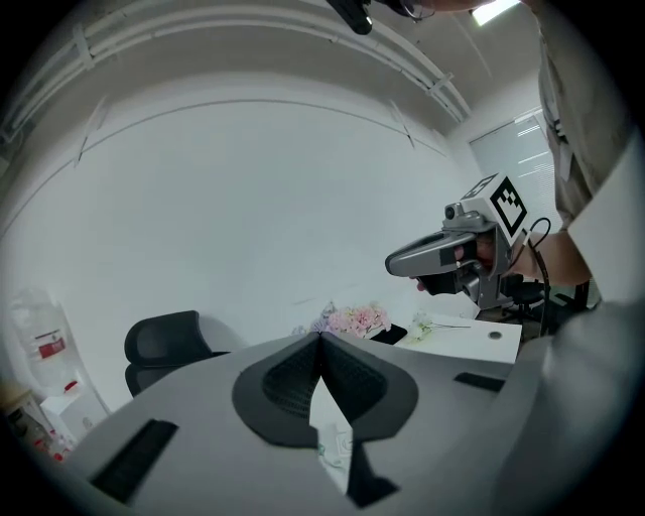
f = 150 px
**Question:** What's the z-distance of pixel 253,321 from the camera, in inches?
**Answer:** approx. 20.4 inches

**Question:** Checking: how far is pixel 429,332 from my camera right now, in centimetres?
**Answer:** approx. 58.1 centimetres

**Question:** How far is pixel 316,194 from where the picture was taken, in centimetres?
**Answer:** approx. 65.5 centimetres

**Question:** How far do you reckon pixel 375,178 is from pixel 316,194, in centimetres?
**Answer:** approx. 40.4 centimetres

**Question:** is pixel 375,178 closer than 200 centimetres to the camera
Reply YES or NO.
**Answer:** YES

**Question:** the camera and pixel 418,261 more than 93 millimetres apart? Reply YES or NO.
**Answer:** YES

